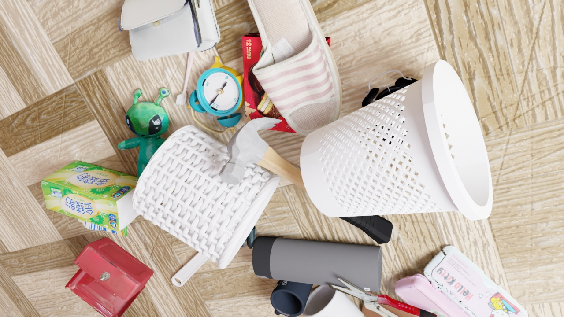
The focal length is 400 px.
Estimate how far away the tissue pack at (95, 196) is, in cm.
88.9
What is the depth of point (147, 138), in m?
0.75
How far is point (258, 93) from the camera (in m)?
0.64
